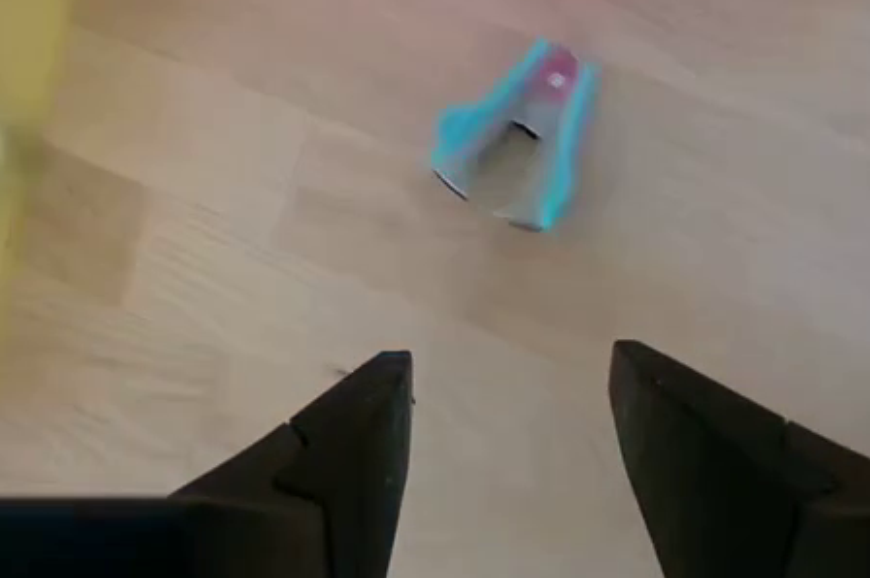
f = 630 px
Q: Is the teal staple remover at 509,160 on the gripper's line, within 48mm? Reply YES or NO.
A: YES.
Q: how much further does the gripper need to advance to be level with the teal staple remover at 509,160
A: 0.093m.
